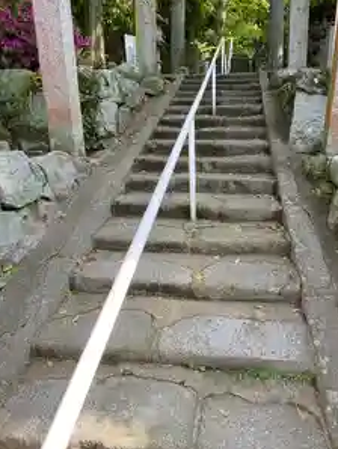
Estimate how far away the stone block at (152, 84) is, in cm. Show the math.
Opposite edges: (141, 83), (164, 83)
Real size ≈ 31.5 cm
Size in pixels = 164 − 141 = 23 px
Focal length ≈ 380 px
Depth = focal length × real size / size in pixels = 380 × 31.5 / 23 = 520.4 cm
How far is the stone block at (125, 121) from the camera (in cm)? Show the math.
Opposite edges: (122, 106), (121, 132)
Real size ≈ 30.2 cm
Size in pixels = √((122 − 121)² + (132 − 106)²) = 26 px
Depth = focal length × real size / size in pixels = 380 × 30.2 / 26 = 441.4 cm
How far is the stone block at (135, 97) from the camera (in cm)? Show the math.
Opposite edges: (141, 86), (128, 108)
Real size ≈ 31.4 cm
Size in pixels = √((141 − 128)² + (108 − 86)²) = 26 px
Depth = focal length × real size / size in pixels = 380 × 31.4 / 26 = 458.9 cm
